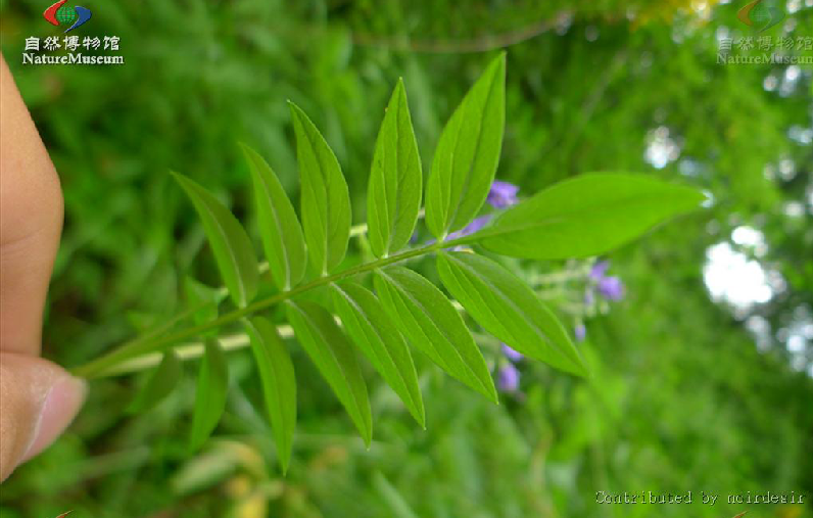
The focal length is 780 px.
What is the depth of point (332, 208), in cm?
12.1
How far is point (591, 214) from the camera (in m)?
0.10
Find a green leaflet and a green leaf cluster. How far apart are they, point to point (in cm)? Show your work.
Green leaflet: at (587, 217), depth ≈ 9.9 cm
Green leaf cluster: at (394, 283), depth ≈ 11.6 cm
Offset across the image ≈ 2.7 cm
Depth offset = 11.6 − 9.9 = 1.7 cm
Total distance = √(offset across the image² + depth offset²) = √(2.7² + 1.7²) = 3.2 cm
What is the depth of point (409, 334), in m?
0.12
